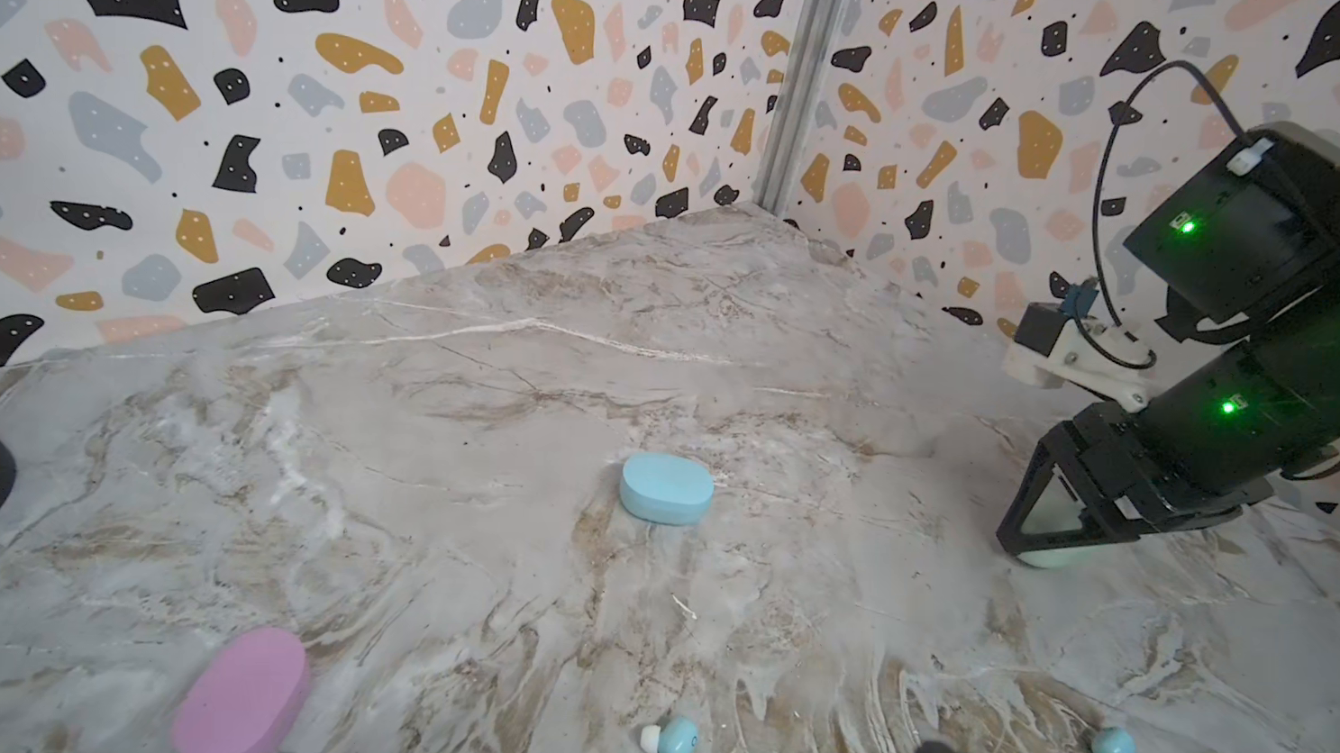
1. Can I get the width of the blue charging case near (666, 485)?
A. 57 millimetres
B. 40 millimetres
A
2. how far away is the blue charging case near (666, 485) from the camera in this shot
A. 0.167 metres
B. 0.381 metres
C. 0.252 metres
B
